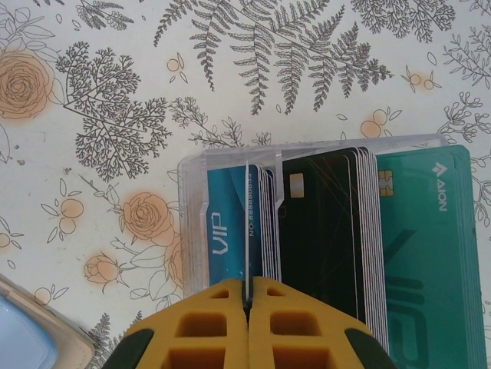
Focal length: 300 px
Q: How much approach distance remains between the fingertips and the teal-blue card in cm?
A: 2.7
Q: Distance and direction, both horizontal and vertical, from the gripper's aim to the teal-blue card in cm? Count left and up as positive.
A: -6.9, 0.5
